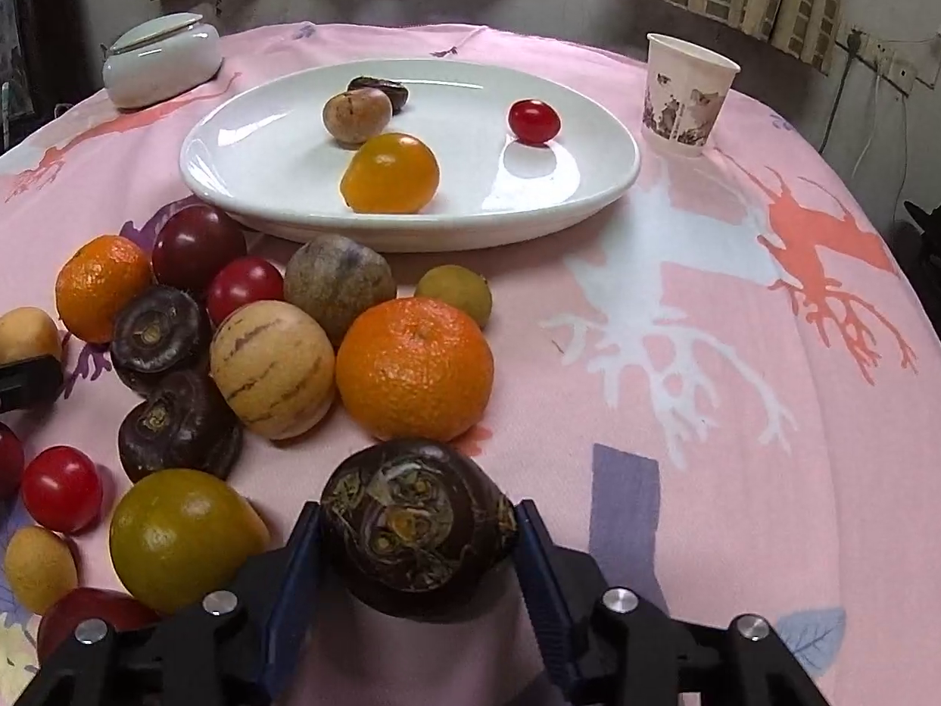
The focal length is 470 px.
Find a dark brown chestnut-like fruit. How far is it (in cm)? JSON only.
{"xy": [418, 523], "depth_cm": 10.0}
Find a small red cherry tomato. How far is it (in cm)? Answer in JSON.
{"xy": [535, 123], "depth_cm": 24.1}
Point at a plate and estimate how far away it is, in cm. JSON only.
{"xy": [262, 157], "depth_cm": 24.1}
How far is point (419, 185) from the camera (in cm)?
17.8
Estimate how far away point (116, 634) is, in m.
0.063
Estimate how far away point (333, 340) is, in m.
0.142
